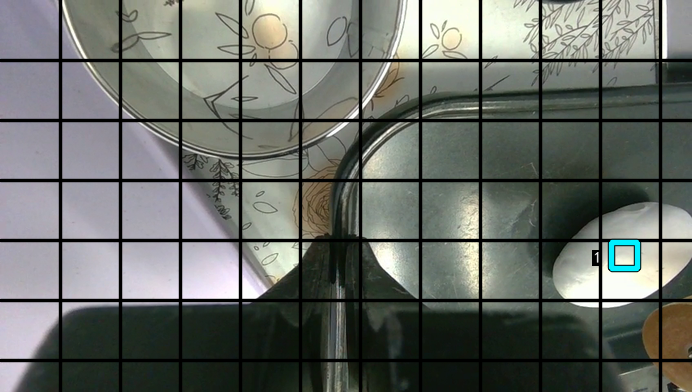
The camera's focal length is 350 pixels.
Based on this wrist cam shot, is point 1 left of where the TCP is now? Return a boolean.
False
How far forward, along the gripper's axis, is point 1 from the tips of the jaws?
Approx. 1.5 centimetres.
